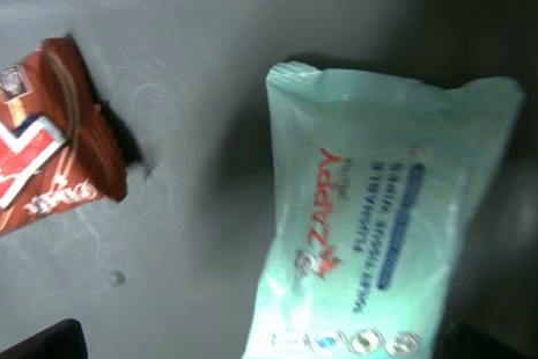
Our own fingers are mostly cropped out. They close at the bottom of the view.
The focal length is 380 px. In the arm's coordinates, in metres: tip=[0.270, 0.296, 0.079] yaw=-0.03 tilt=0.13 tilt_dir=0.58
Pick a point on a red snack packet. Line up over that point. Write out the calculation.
Red snack packet: pixel (9, 158)
Spot straight below the gripper: (242, 240)
Error right in the image ≈ -0.069 m
Error up in the image ≈ 0.039 m
Image right, in the arm's axes = (cos(yaw), sin(yaw)) = (cos(-0.03), sin(-0.03)) = (1.000, -0.030)
Image up, in the arm's axes = (-sin(yaw), cos(yaw)) = (0.030, 1.000)
Move = error right × image right + error up × image up = -0.069 × (1.000, -0.030) + 0.039 × (0.030, 1.000) = (-0.068, 0.041) m
Target = tip + move = (0.270, 0.296) + (-0.068, 0.041) = (0.202, 0.337) m
Length of the move = √((-0.068)² + 0.041²) = 0.079 m
Lined up already (within 0.02 m)? 0.079 ≥ 0.02, so no
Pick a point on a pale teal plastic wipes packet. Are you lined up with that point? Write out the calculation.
Pale teal plastic wipes packet: pixel (390, 143)
Spot straight below the gripper: (242, 240)
Error right in the image ≈ 0.046 m
Error up in the image ≈ 0.042 m
Image right, in the arm's axes = (cos(yaw), sin(yaw)) = (cos(-0.03), sin(-0.03)) = (1.000, -0.030)
Image up, in the arm's axes = (-sin(yaw), cos(yaw)) = (0.030, 1.000)
Move = error right × image right + error up × image up = 0.046 × (1.000, -0.030) + 0.042 × (0.030, 1.000) = (0.047, 0.041) m
Target = tip + move = (0.270, 0.296) + (0.047, 0.041) = (0.317, 0.337) m
Length of the move = √(0.047² + 0.041²) = 0.062 m
Lined up (within 0.02 m)? 0.062 ≥ 0.02, so no
